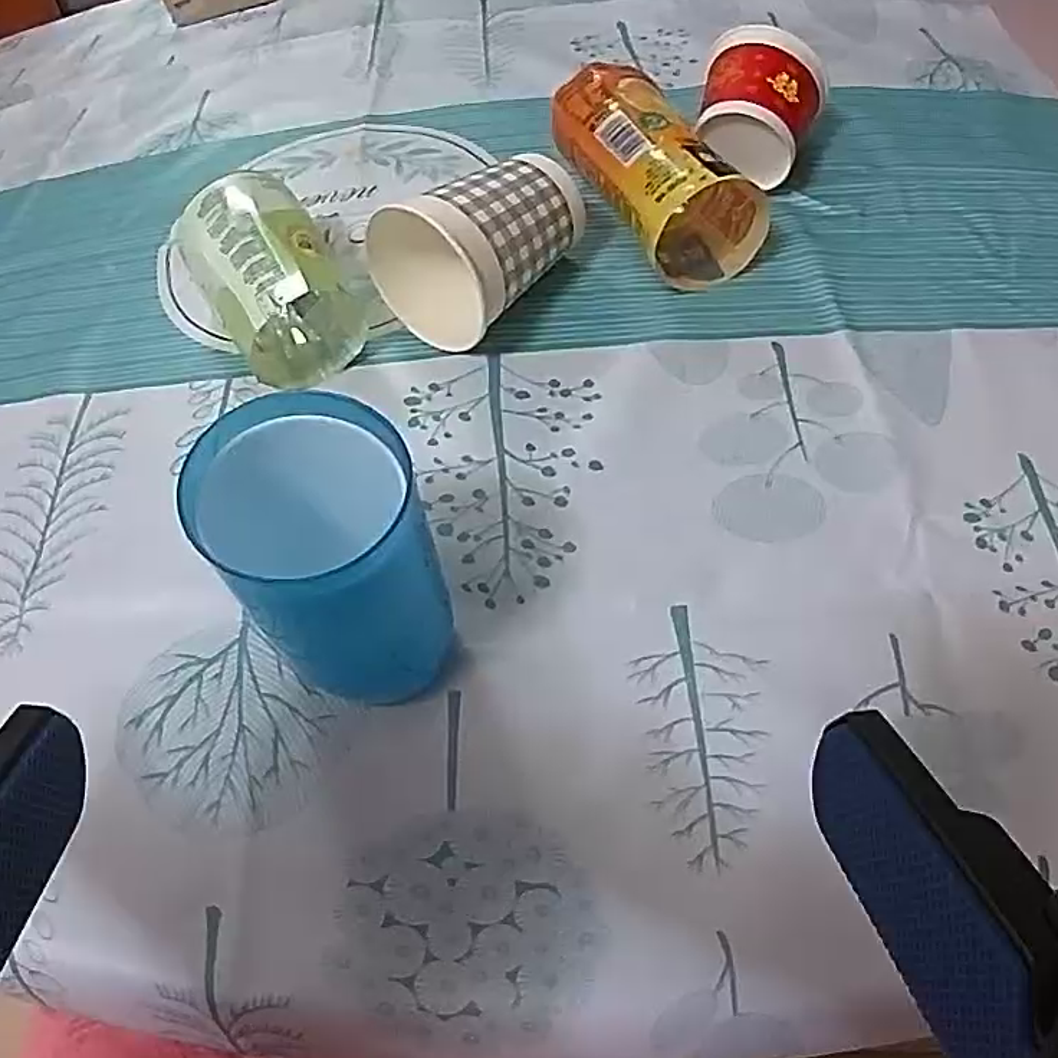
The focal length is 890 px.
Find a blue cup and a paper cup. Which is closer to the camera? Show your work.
Blue cup: pixel (304, 509), depth ≈ 26.8 cm
Paper cup: pixel (454, 256), depth ≈ 40.7 cm
Comparison: 26.8 < 40.7
Closer to the camera: blue cup
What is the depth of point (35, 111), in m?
0.77
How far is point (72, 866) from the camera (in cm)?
30.7
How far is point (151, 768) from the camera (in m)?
0.33
